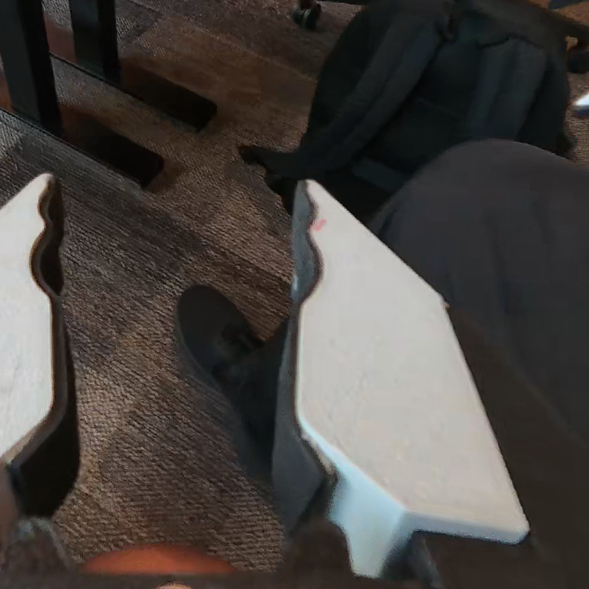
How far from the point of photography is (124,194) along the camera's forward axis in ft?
3.174

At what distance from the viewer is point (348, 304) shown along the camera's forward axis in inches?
3.80

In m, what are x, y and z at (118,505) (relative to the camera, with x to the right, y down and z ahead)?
(-0.235, 0.273, 0.730)

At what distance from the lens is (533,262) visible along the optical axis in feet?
1.001

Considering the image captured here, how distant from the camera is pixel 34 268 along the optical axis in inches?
3.62

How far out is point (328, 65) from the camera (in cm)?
78.3

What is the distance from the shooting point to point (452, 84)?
2.317ft

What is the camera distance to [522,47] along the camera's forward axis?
0.667 metres

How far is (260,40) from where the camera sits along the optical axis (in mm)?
1262

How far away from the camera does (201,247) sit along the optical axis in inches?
37.45
